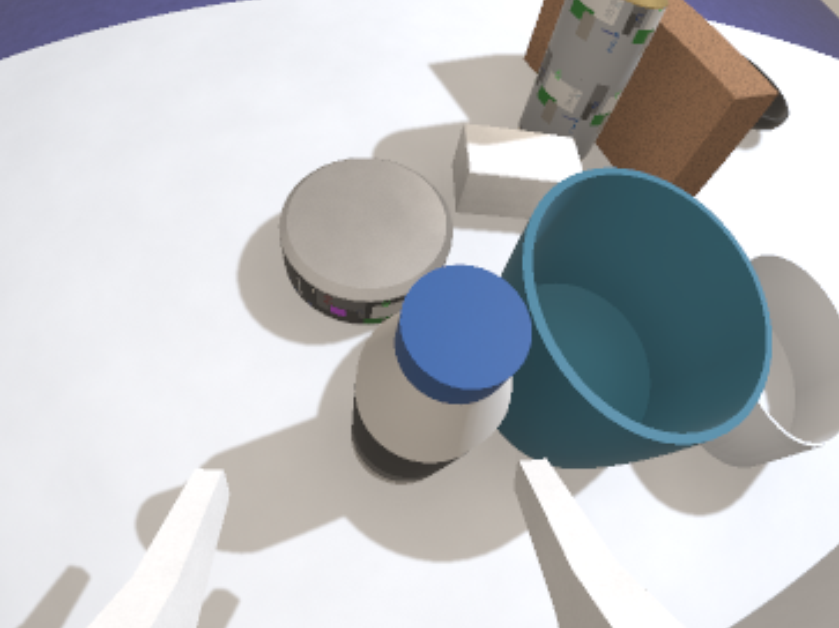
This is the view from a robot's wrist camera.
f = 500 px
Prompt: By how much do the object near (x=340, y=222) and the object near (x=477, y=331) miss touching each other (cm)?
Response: 3.2

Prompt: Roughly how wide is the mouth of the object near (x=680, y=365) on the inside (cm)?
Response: 10.8

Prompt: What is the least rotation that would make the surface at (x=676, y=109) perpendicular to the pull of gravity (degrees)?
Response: 90

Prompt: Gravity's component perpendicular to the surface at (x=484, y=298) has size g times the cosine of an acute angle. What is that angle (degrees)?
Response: 0

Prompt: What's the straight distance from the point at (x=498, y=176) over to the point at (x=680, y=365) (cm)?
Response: 13.7

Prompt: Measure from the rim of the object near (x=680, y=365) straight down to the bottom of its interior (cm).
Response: 8.8

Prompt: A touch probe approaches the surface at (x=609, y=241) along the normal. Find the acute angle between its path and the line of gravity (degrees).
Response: 87

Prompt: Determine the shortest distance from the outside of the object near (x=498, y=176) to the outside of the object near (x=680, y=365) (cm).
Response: 3.7

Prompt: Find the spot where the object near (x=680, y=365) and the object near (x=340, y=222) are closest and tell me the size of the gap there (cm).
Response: 2.7

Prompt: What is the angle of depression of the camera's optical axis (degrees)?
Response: 64

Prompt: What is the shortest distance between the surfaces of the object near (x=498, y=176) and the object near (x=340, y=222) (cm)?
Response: 1.9

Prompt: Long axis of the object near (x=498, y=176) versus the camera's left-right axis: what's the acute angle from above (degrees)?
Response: 1

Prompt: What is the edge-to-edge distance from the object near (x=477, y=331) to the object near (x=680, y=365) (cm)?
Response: 1.4

